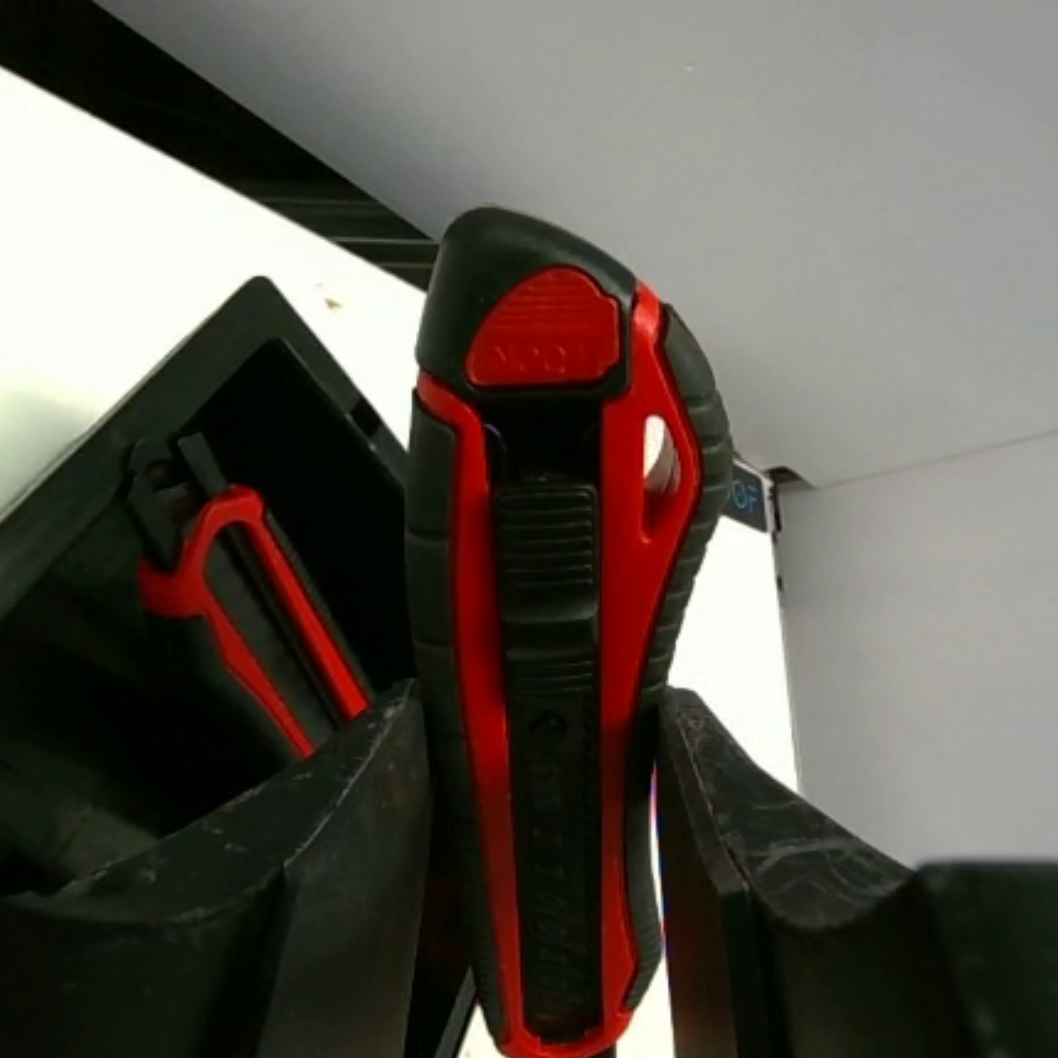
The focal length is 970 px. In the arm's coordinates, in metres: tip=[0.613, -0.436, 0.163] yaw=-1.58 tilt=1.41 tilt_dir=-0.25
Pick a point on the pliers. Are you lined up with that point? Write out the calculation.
Pliers: pixel (242, 605)
Spot straight below the gripper: (76, 802)
Error right in the image ≈ -0.008 m, ignoring height (the point only appears right of the landing spot because of the viewpoint)
Error up in the image ≈ 0.031 m
Image right, in the arm's axes = (cos(yaw), sin(yaw)) = (cos(-1.58), sin(-1.58)) = (-0.009, -1.000)
Image up, in the arm's axes = (-sin(yaw), cos(yaw)) = (1.000, -0.009)
Move = error right × image right + error up × image up = -0.008 × (-0.009, -1.000) + 0.031 × (1.000, -0.009) = (0.031, 0.008) m
Goal = tip + move = (0.613, -0.436) + (0.031, 0.008) = (0.644, -0.428) m
Length of the move = √(0.031² + 0.008²) = 0.032 m
Lined up (within 0.02 m)? 0.032 ≥ 0.02, so no
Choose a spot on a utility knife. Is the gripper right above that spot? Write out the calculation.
Utility knife: pixel (553, 620)
Spot straight below the gripper: (76, 802)
Error right in the image ≈ -0.021 m, ignoring height (the point only appears right of the landing spot because of the viewpoint)
Error up in the image ≈ 0.005 m
Image right, in the arm's axes = (cos(yaw), sin(yaw)) = (cos(-1.58), sin(-1.58)) = (-0.009, -1.000)
Image up, in the arm's axes = (-sin(yaw), cos(yaw)) = (1.000, -0.009)
Move = error right × image right + error up × image up = -0.021 × (-0.009, -1.000) + 0.005 × (1.000, -0.009) = (0.005, 0.021) m
Goal = tip + move = (0.613, -0.436) + (0.005, 0.021) = (0.618, -0.415) m
Length of the move = √(0.005² + 0.021²) = 0.022 m
Lined up (within 0.02 m)? 0.022 ≥ 0.02, so no
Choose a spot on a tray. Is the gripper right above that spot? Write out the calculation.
Tray: pixel (35, 529)
Spot straight below the gripper: (76, 802)
Error right in the image ≈ -0.056 m
Error up in the image ≈ 0.023 m
Image right, in the arm's axes = (cos(yaw), sin(yaw)) = (cos(-1.58), sin(-1.58)) = (-0.009, -1.000)
Image up, in the arm's axes = (-sin(yaw), cos(yaw)) = (1.000, -0.009)
Move = error right × image right + error up × image up = -0.056 × (-0.009, -1.000) + 0.023 × (1.000, -0.009) = (0.024, 0.056) m
Goal = tip + move = (0.613, -0.436) + (0.024, 0.056) = (0.637, -0.380) m
Length of the move = √(0.024² + 0.056²) = 0.061 m
Lined up (within 0.02 m)? 0.061 ≥ 0.02, so no
